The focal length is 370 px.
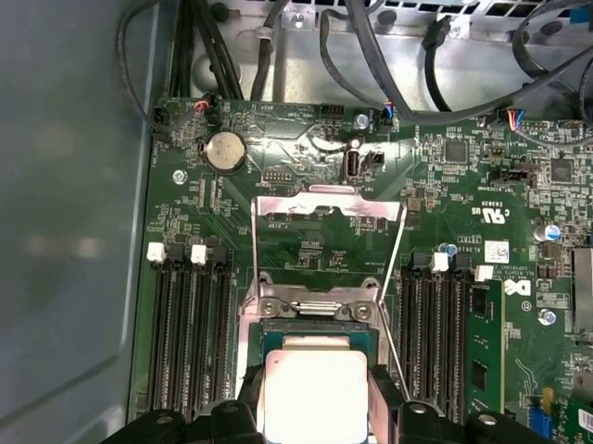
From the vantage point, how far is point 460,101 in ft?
0.69

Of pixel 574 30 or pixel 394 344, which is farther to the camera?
pixel 574 30

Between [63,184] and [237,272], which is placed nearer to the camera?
[63,184]

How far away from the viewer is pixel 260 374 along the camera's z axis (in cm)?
14.0

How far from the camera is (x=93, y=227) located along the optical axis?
0.14 meters

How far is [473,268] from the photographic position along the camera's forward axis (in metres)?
0.18

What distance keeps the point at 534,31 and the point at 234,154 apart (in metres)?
0.19

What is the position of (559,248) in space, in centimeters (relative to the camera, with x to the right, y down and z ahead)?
(13.6, 1.2, 18.7)

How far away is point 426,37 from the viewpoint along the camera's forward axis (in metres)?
0.21

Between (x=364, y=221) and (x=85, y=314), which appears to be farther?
(x=364, y=221)

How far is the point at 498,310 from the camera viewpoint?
0.519ft

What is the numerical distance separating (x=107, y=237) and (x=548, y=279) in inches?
8.49

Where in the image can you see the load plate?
(328, 207)

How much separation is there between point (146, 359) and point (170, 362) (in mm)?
12

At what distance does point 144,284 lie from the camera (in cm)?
18.3

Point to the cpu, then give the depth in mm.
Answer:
(311, 394), 145 mm

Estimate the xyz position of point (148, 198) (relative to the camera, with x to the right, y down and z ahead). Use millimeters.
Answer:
(-76, -14, 190)

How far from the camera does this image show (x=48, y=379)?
4.77 inches

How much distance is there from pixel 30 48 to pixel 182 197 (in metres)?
0.10
